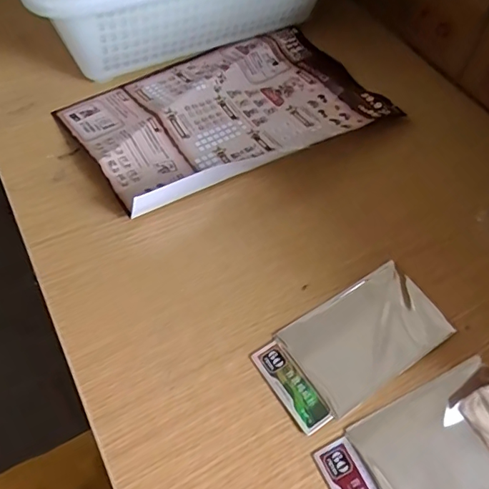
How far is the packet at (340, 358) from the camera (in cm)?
34.7
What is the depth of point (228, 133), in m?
0.451
